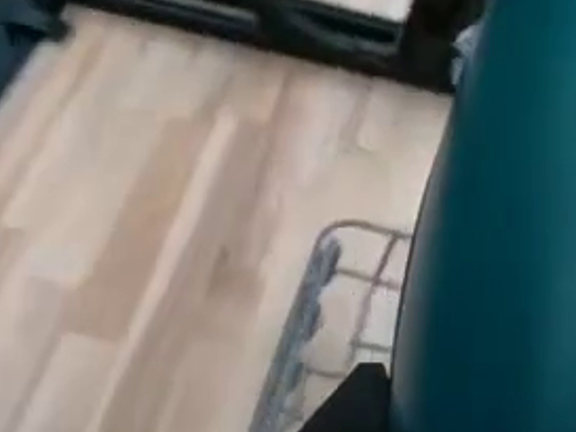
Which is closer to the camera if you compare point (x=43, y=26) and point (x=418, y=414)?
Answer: point (x=418, y=414)
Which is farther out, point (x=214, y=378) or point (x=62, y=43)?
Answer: point (x=62, y=43)
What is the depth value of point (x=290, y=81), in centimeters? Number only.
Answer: 68.1
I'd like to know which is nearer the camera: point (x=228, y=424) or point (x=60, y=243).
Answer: point (x=228, y=424)
